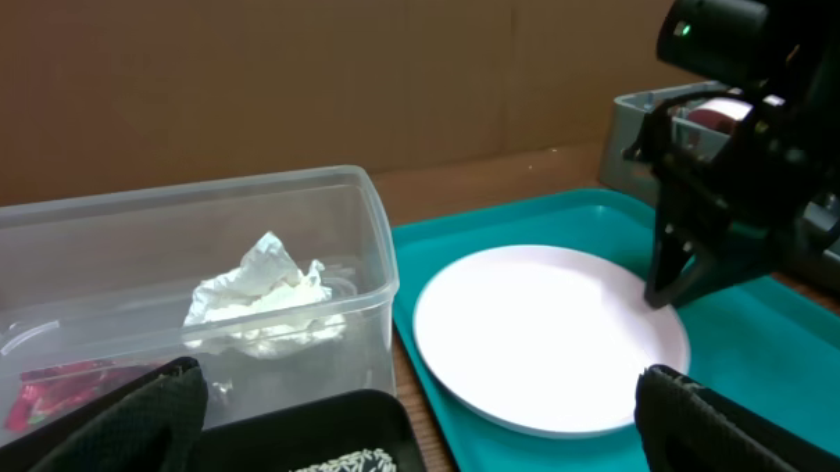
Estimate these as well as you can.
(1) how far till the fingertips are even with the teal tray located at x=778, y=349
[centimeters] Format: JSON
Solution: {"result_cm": 18}
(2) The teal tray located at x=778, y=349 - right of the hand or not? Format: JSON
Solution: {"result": true}
